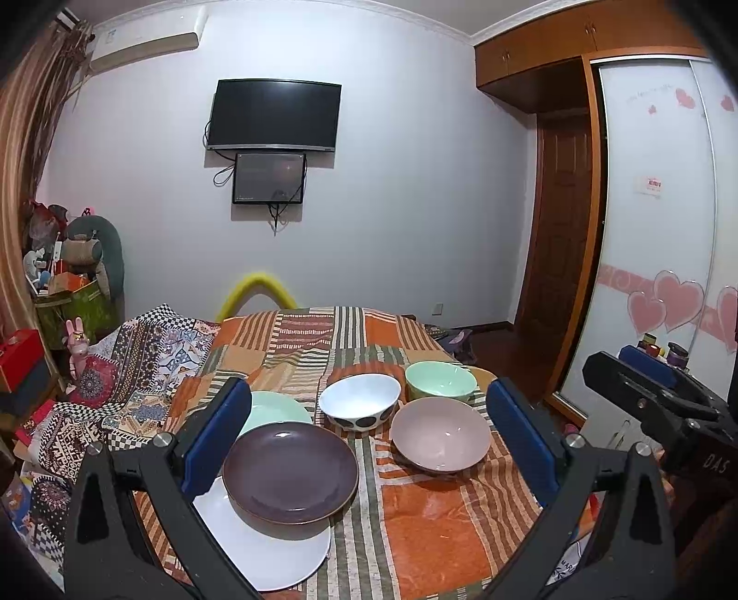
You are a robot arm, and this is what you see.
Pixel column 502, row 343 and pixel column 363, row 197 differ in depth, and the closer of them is pixel column 363, row 197.
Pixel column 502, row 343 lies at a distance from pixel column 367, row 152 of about 1.8 m.
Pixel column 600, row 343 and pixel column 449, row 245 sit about 1.2 m from each other.
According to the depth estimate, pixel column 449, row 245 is 2.0 m from the camera.
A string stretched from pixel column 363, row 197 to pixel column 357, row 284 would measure 0.5 m.
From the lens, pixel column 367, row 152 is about 1.6 m away.
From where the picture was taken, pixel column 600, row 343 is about 1.0 m away.
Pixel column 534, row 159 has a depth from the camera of 1.9 m.
